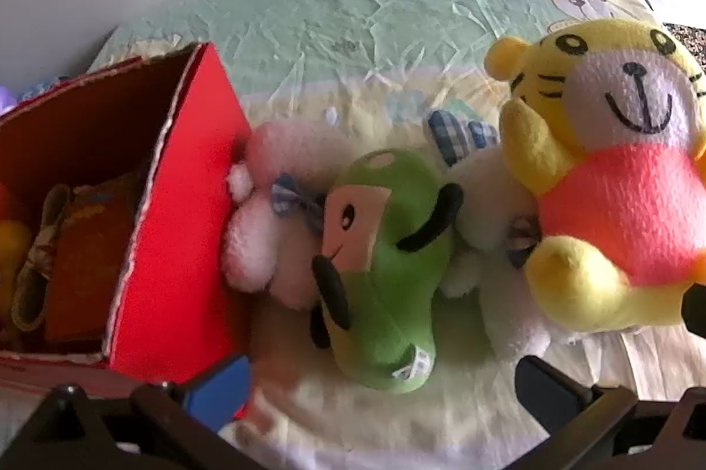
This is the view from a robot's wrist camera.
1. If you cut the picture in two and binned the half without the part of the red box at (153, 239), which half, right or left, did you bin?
right
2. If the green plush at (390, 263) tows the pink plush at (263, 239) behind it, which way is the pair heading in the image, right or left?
right
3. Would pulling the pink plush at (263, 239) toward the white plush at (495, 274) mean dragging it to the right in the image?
yes
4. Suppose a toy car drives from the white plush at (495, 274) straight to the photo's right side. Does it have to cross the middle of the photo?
no
